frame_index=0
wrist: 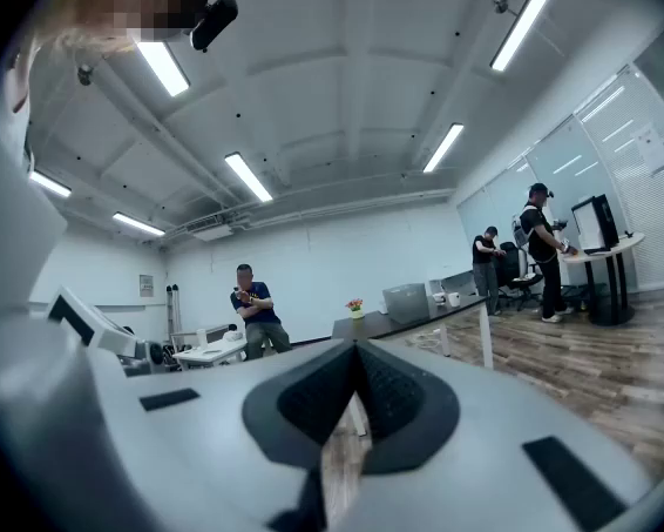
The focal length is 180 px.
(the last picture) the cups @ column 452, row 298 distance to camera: 1.09 meters
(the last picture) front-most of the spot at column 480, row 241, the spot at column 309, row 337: the spot at column 480, row 241
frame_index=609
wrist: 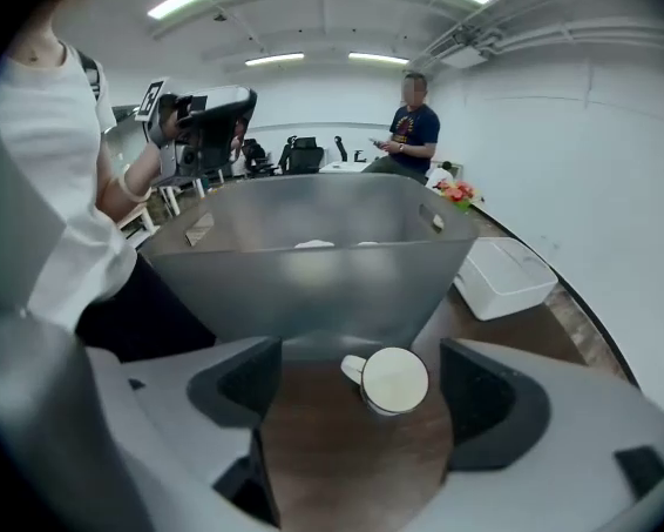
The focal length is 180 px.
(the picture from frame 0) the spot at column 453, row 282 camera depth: 3.50 meters
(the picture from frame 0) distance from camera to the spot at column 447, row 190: 3.40 meters
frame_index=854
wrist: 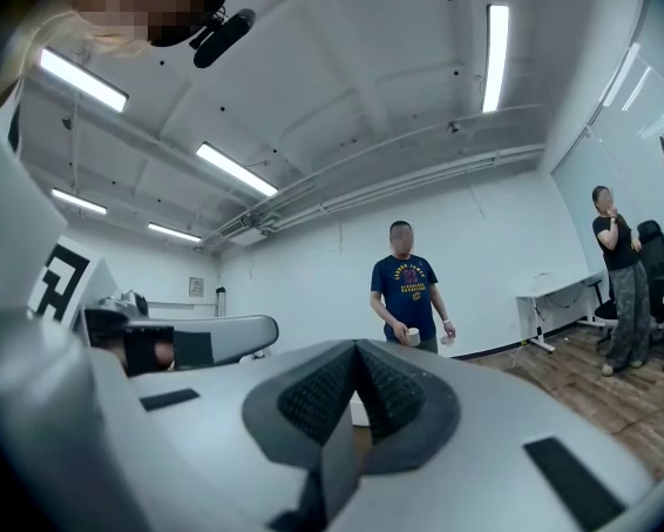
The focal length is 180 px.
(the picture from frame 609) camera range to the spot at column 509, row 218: 1.83 meters
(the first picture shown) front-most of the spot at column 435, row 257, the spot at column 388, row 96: the spot at column 388, row 96
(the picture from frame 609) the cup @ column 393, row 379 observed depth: 0.17 meters
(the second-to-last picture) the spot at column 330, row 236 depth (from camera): 0.38 meters
